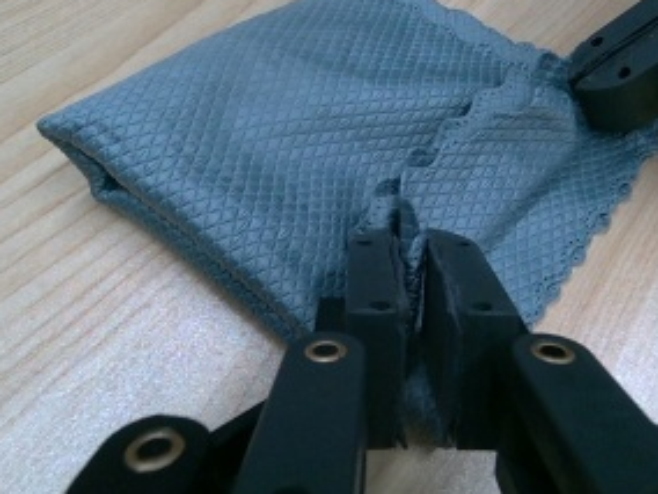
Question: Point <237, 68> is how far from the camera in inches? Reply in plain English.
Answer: The depth is 4.7 inches.

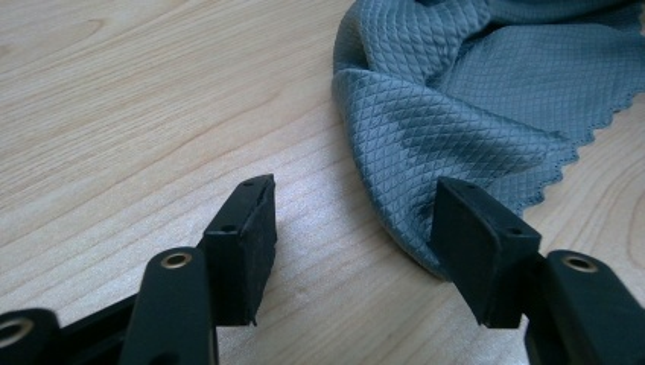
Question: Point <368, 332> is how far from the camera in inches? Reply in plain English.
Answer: The depth is 3.7 inches.

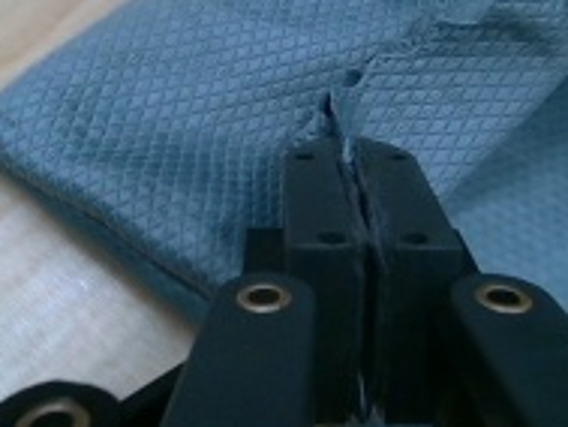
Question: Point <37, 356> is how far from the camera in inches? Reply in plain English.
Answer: The depth is 4.7 inches.

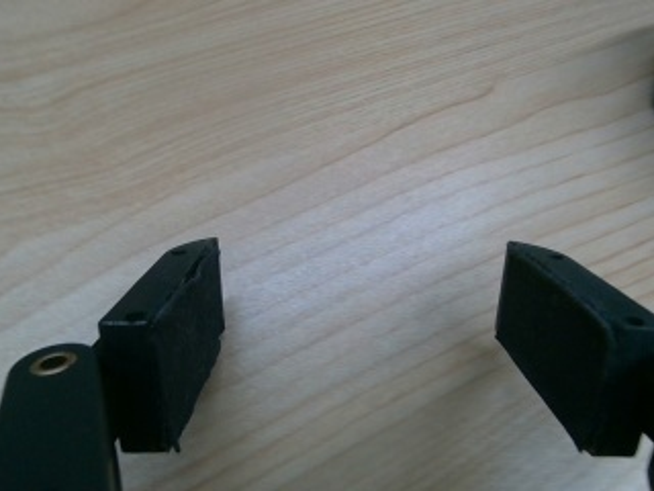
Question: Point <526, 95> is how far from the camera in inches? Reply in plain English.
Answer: The depth is 6.2 inches.

